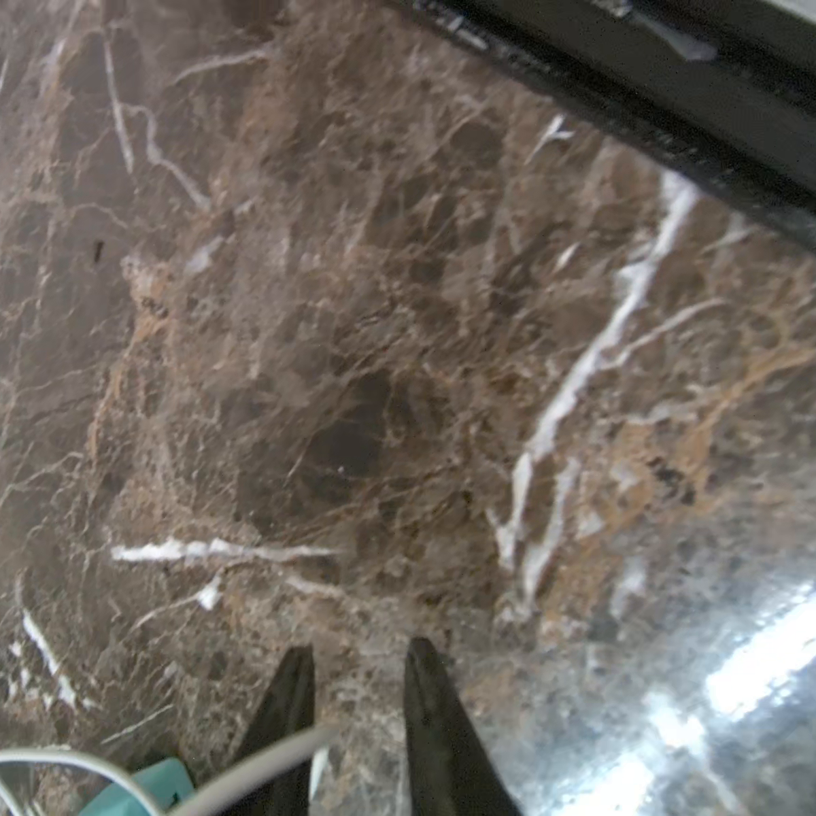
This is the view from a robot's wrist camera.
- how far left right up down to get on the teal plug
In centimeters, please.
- 6.4cm to the left, 7.9cm down
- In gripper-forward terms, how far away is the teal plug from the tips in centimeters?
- 1.9cm
